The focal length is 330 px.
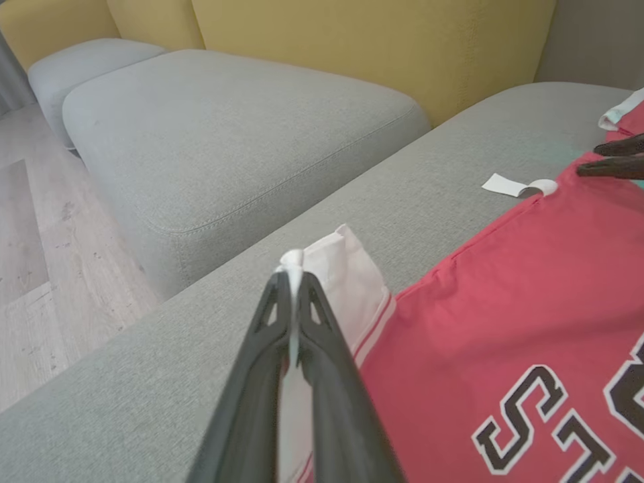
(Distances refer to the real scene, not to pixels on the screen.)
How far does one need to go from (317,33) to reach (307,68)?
81 mm

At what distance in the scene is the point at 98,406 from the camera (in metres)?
0.22

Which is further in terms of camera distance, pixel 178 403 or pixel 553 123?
pixel 553 123

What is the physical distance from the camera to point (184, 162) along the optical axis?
50.7 cm

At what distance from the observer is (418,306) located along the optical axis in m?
0.23

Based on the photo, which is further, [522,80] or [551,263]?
[522,80]

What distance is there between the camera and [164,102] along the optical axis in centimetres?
70.7

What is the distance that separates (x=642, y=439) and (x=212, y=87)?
838 mm

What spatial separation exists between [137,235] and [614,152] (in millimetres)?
578

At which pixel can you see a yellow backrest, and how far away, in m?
(373, 47), 0.705 m

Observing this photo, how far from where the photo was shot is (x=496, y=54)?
0.62m

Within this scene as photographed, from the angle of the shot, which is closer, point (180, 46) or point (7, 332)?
point (7, 332)

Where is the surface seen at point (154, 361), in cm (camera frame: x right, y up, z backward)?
(-13.0, -9.3, -23.9)

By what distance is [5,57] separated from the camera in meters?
2.19

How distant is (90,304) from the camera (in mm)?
778

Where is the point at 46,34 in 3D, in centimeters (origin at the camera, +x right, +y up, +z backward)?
(-161.9, 123.1, -176.2)

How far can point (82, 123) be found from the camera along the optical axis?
789mm

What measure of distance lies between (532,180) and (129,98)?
0.86 meters
